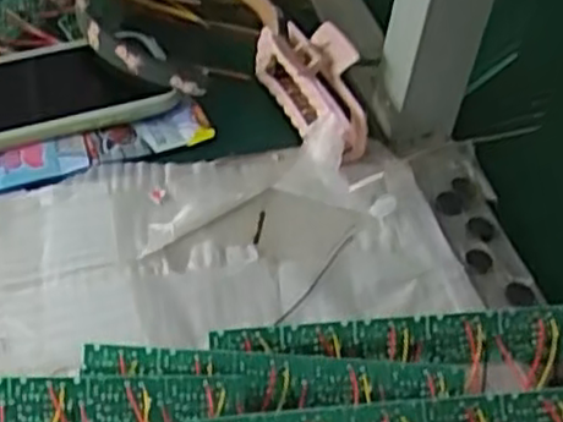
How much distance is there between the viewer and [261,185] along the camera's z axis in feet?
1.66

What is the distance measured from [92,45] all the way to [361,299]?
238 mm

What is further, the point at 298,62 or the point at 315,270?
the point at 298,62

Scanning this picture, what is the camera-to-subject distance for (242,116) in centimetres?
54.7

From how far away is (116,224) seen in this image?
18.52 inches

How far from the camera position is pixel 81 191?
1.596 ft

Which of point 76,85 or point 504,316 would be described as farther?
point 76,85

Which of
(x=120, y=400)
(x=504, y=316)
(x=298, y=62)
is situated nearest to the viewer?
(x=120, y=400)

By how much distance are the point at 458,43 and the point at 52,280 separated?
26.5 cm

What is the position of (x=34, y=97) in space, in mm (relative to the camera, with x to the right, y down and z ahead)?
(-159, -74, 553)

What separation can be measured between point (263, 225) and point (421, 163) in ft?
0.38

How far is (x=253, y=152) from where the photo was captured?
0.53 meters

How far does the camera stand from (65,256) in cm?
45.5

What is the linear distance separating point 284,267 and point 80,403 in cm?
13.4

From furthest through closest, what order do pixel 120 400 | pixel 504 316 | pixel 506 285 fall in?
pixel 506 285, pixel 504 316, pixel 120 400

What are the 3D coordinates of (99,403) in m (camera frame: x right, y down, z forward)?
(-0.081, 0.085, 0.381)

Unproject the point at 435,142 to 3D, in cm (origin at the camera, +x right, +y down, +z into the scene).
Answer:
(9.4, -4.2, 54.5)

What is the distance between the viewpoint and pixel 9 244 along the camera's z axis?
1.492ft

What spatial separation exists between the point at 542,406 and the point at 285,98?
24.9cm

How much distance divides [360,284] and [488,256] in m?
0.07

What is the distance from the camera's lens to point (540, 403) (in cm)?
39.5

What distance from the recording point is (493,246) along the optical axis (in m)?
0.49

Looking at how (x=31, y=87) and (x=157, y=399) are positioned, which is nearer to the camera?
(x=157, y=399)
